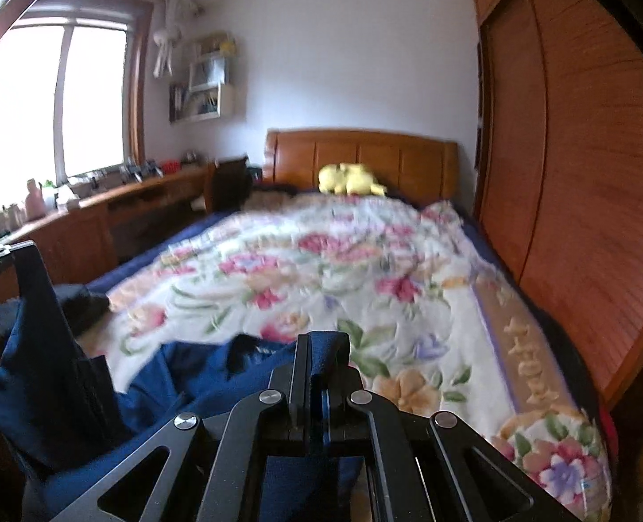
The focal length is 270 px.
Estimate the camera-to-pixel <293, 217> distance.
roughly 1.48 m
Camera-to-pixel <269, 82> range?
roughly 1.86 m
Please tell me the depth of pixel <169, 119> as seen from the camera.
roughly 1.86 m
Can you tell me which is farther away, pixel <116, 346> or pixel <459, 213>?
pixel <459, 213>
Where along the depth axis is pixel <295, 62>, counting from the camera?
roughly 1.77 m
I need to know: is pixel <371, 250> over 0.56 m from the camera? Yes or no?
yes
